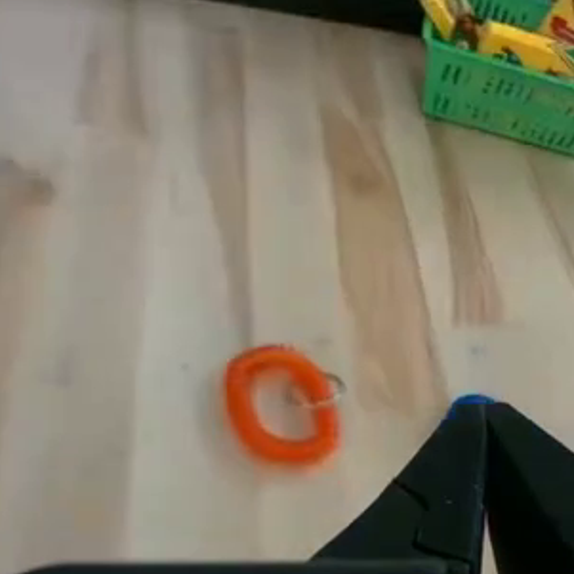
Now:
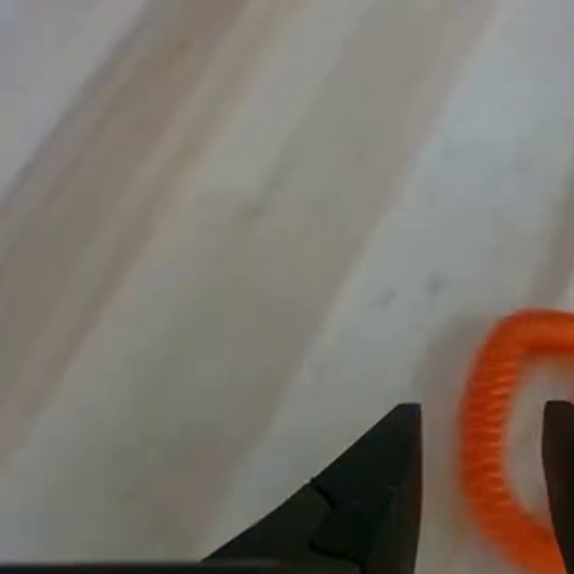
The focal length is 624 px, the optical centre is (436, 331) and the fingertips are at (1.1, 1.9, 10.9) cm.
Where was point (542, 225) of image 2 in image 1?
[227, 317]
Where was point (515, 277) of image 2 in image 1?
[225, 345]
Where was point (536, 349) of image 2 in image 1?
[252, 370]
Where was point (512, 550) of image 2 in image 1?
[286, 459]
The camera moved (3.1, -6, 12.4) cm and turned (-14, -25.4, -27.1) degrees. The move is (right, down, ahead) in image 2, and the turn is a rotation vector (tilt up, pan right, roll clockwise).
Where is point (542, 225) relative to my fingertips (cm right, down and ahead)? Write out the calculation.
Match in image 1: (227, 317)
Lens distortion: small
Corrected for the turn = (227, 317) rotated by (14, 25.4, 27.1) degrees = (566, 137)
Disparity in y = 137 - 225 = -88 px
Pixels from centre = 137 - 331 = -194 px
Depth = (focal length · move down - pixels from centre · move ahead) / disparity = (624 · (-6) - (-194) · 12.4) / (-88) = (-3744 - (-2405.6)) / (-88) = -1338.4 / (-88) = 15.2 cm
Right of the camera = (x - centre x) · depth / focal length = (542 - 436) · 15.2 / 624 = 2.6 cm
Down from the camera = (y - centre y) · depth / focal length = (225 - 331) · 15.2 / 624 = -2.6 cm
Offset = (right, down, depth) - fingertips = (2.6, -2.6, 15.2) - (1.1, 1.9, 10.9) = (1.5, -4.5, 4.3) cm
If I closed now, would that point be between the fingertips? no
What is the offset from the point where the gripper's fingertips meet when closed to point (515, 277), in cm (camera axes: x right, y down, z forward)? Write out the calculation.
Match in image 1: (225, 345)
Lens distortion: small
Corrected for the turn = (225, 345) rotated by (14, 25.4, 27.1) degrees = (551, 163)
Disparity in y = 163 - 277 = -114 px
Pixels from centre = 163 - 331 = -168 px
Depth = (focal length · move down - pixels from centre · move ahead) / disparity = (624 · (-6) - (-168) · 12.4) / (-114) = (-3744 - (-2083.2)) / (-114) = -1660.8 / (-114) = 14.6 cm
Right of the camera = (x - centre x) · depth / focal length = (515 - 436) · 14.6 / 624 = 1.8 cm
Down from the camera = (y - centre y) · depth / focal length = (277 - 331) · 14.6 / 624 = -1.3 cm
Offset = (right, down, depth) - fingertips = (1.8, -1.3, 14.6) - (1.1, 1.9, 10.9) = (0.7, -3.2, 3.7) cm
If I closed now, would that point be between the fingertips? no
